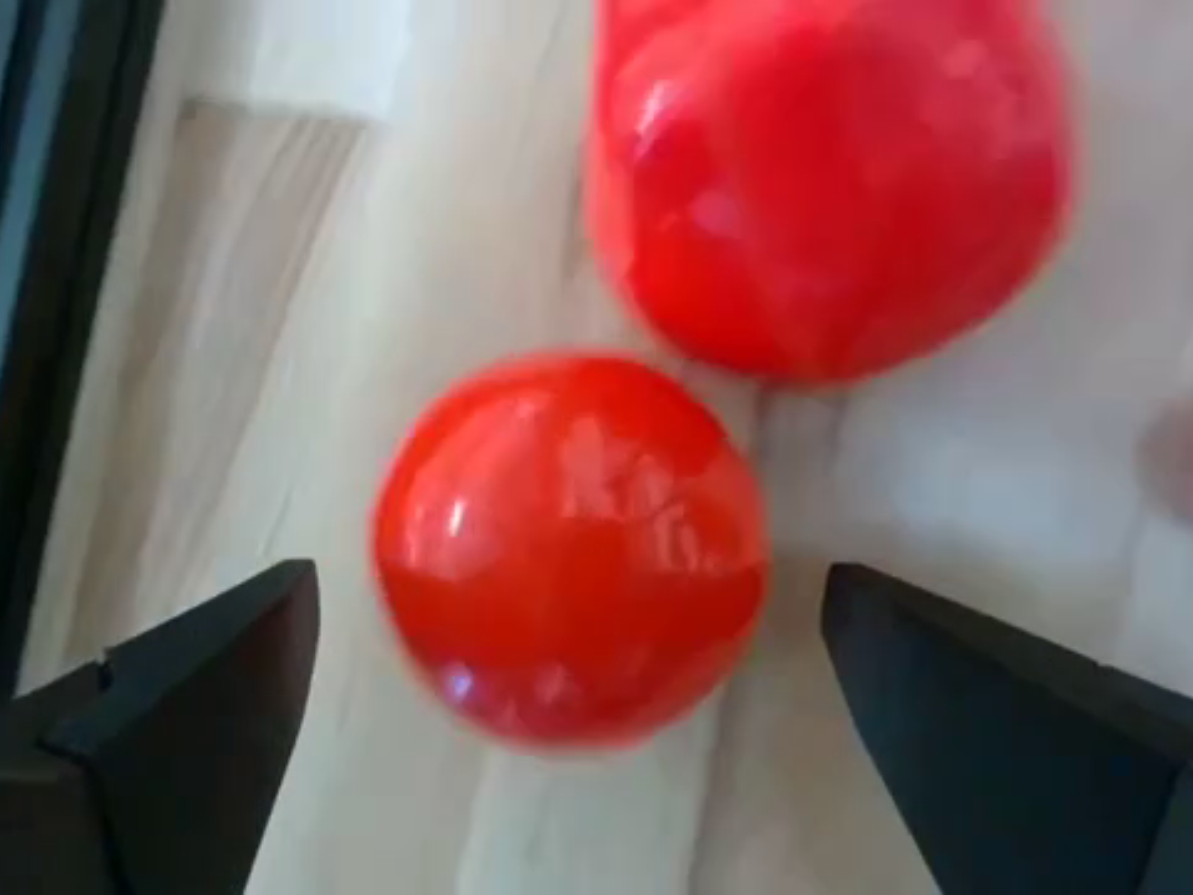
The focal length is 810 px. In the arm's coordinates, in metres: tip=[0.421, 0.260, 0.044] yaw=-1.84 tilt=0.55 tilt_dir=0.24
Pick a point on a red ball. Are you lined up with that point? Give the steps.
Red ball: at (570, 545)
Spot straight below the gripper: (575, 596)
Error right in the picture ≈ 0.002 m
Error up in the picture ≈ 0.007 m
Picture right, in the arm's axes = (cos(yaw), sin(yaw)) = (cos(-1.84), sin(-1.84)) = (-0.266, -0.964)
Picture up, in the arm's axes = (-sin(yaw), cos(yaw)) = (0.964, -0.266)
Move = error right * picture right + error up * picture up = 0.002 * (-0.266, -0.964) + 0.007 * (0.964, -0.266) = (0.006, -0.004) m
Target = tip + move = (0.421, 0.260) + (0.006, -0.004) = (0.427, 0.256) m
Distance to move = sqrt(0.006^2 + (-0.004)^2) = 0.007 m
Lined up (within 0.02 m)? 0.007 < 0.02, so yes
